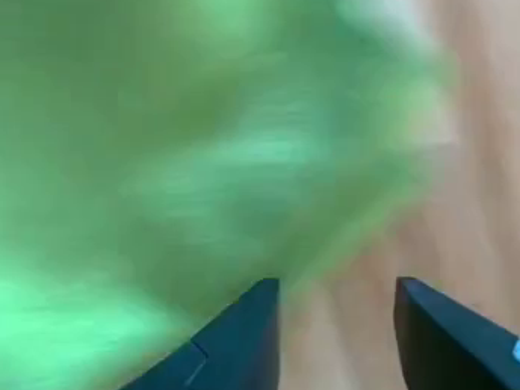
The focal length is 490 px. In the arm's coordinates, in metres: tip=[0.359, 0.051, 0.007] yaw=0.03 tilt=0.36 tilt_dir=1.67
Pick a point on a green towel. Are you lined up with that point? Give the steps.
Green towel: pixel (111, 114)
Going straight down, the gripper lands at: (337, 287)
Gap right in the image ≈ -0.057 m
Gap up in the image ≈ 0.045 m
Image right, in the arm's axes = (cos(yaw), sin(yaw)) = (cos(0.03), sin(0.03)) = (1.000, 0.030)
Image up, in the arm's axes = (-sin(yaw), cos(yaw)) = (-0.030, 1.000)
Move = gap right × image right + gap up × image up = -0.057 × (1.000, 0.030) + 0.045 × (-0.030, 1.000) = (-0.058, 0.043) m
Goal = tip + move = (0.359, 0.051) + (-0.058, 0.043) = (0.301, 0.094) m
Length of the move = √((-0.058)² + 0.043²) = 0.072 m
Lined up (within 0.02 m)? 0.072 ≥ 0.02, so no
